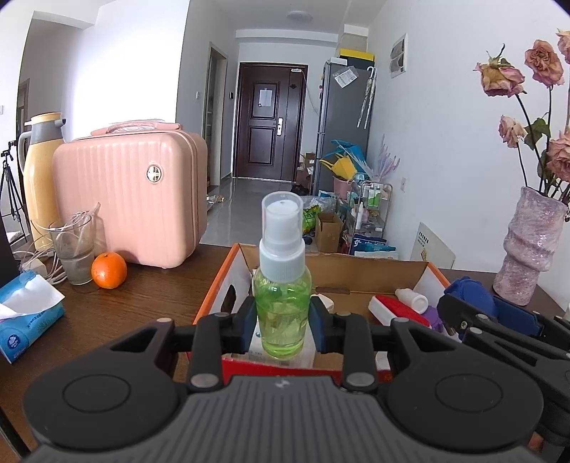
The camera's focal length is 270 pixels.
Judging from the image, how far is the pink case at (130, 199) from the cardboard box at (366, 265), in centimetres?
40.1
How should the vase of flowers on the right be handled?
Grip the vase gently around its body and keep it upright so that the flowers are not disturbed.
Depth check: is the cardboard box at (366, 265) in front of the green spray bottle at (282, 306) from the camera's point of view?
No.
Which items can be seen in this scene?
The scene includes a pink case, an orange fruit, a glass jug, an open box of items, a bottle with a white top, a vase of flowers and a dark door.
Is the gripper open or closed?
The gripper appears to be open, as there is a gap between its black fingers.
